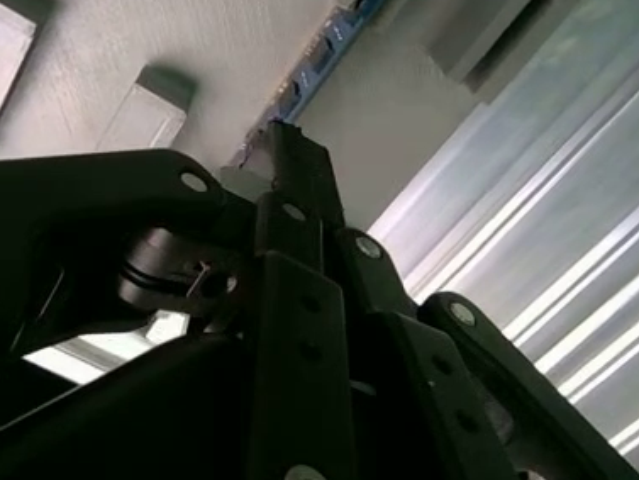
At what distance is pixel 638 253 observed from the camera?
25.0 centimetres

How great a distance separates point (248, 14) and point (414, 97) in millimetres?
56

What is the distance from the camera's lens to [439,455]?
8.3cm

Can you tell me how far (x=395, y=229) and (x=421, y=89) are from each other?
5.2cm

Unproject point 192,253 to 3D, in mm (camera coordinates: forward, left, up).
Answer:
(111, 21, -2)

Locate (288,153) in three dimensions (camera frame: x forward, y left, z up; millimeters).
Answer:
(150, 7, 19)

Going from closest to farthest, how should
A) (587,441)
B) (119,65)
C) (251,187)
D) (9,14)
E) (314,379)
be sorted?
1. (314,379)
2. (587,441)
3. (251,187)
4. (9,14)
5. (119,65)

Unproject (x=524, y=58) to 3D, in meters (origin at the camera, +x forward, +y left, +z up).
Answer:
(0.176, -0.052, 0.046)

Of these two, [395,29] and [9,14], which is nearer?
[9,14]

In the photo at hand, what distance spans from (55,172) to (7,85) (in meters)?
0.103

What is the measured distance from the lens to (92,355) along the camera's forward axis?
261 mm

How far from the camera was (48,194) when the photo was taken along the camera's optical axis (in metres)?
0.092

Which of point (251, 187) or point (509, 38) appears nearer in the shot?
point (251, 187)

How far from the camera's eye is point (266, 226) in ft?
0.378

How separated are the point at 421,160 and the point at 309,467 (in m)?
0.158

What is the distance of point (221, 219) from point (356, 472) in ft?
0.187

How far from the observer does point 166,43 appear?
0.188 m

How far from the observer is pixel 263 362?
8.1cm

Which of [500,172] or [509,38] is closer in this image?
[509,38]

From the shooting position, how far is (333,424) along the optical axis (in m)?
0.079

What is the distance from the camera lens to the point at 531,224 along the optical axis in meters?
0.239

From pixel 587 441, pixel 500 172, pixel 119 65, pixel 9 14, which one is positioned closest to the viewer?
pixel 587 441

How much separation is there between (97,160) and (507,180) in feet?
0.517
